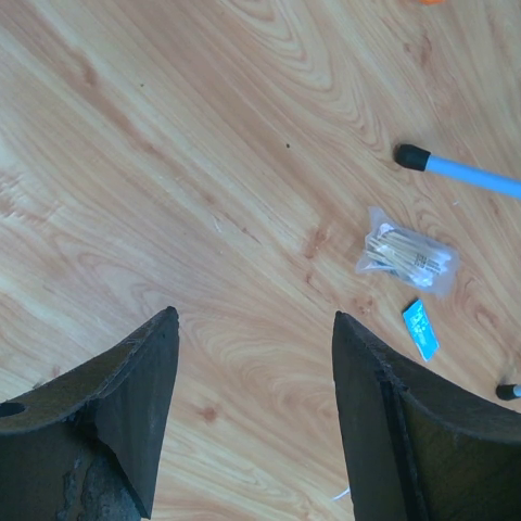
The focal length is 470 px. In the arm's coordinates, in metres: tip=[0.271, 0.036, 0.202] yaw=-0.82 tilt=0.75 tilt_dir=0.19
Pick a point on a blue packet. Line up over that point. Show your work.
Blue packet: at (417, 322)
Spot straight below the gripper: (127, 218)
Offset right in the picture ≈ 0.280 m
Offset up in the picture ≈ -0.125 m
Picture right, in the arm's axes = (cos(yaw), sin(yaw)) = (cos(-0.82), sin(-0.82)) = (0.682, -0.731)
Picture up, in the arm's axes = (-sin(yaw), cos(yaw)) = (0.731, 0.682)
Move = offset right * picture right + offset up * picture up = 0.280 * (0.682, -0.731) + (-0.125) * (0.731, 0.682) = (0.100, -0.290) m
Goal = tip + move = (0.271, 0.036) + (0.100, -0.290) = (0.371, -0.254) m
Length of the move = sqrt(0.100^2 + (-0.290)^2) = 0.307 m
Lined up before moving (within 0.02 m)? 0.307 >= 0.02, so no
